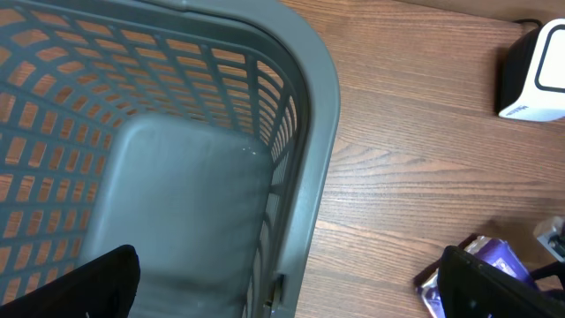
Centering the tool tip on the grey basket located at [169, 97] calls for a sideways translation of 13.4 centimetres left.
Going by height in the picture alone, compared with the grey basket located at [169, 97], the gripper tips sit lower.
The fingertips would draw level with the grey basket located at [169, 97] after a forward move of 26.2 centimetres.
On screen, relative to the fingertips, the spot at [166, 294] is lower.
